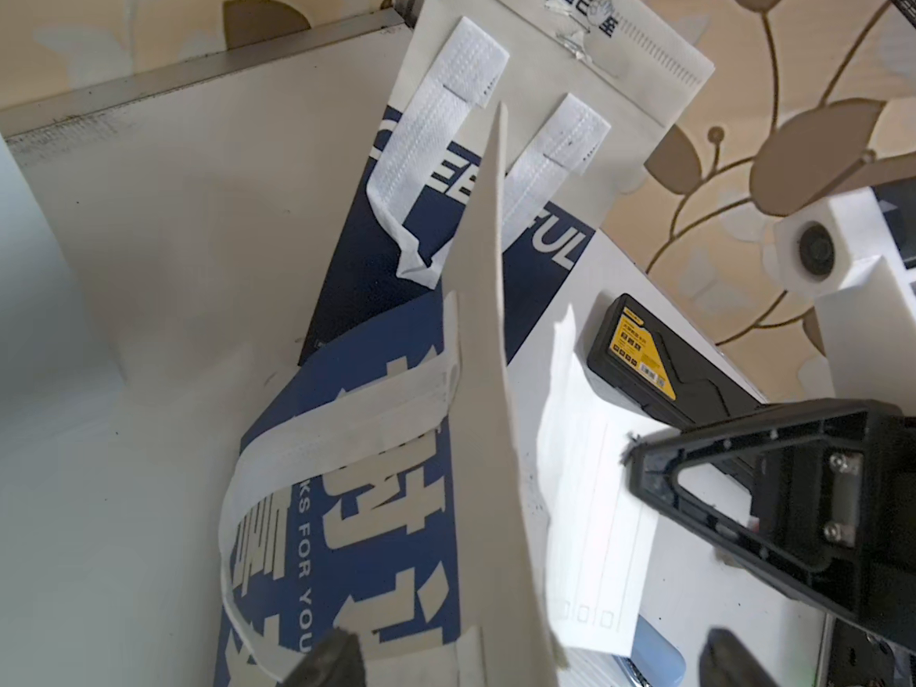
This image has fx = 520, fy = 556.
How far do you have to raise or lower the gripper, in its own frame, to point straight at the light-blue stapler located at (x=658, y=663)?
Down: 0.246 m.
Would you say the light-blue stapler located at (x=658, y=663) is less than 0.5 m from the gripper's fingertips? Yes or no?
Yes.
